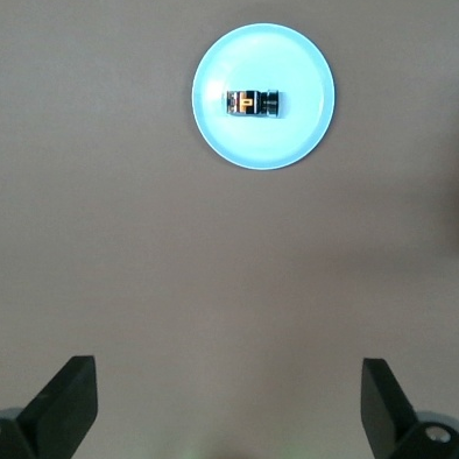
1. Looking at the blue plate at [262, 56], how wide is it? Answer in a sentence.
Measured across, the blue plate at [262, 56] comes to 18.4 cm.
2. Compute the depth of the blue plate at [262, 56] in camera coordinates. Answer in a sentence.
The camera sees the blue plate at [262, 56] at a depth of 58.8 cm.
